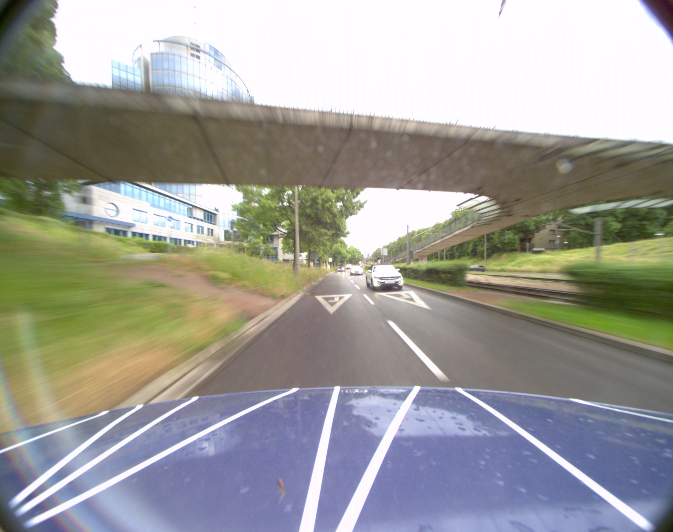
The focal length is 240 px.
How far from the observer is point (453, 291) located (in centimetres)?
1203

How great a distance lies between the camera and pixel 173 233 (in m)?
44.0

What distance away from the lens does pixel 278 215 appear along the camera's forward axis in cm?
1704

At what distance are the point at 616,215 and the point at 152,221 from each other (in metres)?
86.0

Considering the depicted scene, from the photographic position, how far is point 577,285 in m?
6.83

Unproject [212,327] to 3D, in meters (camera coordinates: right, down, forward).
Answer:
(-2.40, 1.13, 4.51)

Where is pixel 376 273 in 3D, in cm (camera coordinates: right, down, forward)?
(247, 34, 1509)

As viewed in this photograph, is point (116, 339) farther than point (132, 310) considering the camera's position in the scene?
No

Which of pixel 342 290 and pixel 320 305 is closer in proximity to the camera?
pixel 320 305

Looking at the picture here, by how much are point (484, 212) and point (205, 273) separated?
16.6m

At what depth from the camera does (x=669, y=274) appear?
16.2ft

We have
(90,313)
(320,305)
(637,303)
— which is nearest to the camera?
(90,313)

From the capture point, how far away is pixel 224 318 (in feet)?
17.2

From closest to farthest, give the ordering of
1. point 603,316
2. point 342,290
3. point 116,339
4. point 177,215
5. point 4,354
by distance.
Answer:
1. point 4,354
2. point 116,339
3. point 603,316
4. point 342,290
5. point 177,215

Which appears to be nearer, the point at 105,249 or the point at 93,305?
the point at 93,305

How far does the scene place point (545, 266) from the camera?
3672 centimetres

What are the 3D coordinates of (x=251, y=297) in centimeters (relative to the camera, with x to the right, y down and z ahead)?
(-326, 111, 897)

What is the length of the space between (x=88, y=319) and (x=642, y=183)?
20918 mm

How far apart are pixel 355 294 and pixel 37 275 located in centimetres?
1079

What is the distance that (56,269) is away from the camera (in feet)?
14.4

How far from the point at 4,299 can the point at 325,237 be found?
2369cm

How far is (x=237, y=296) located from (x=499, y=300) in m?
9.72

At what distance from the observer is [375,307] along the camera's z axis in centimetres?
872
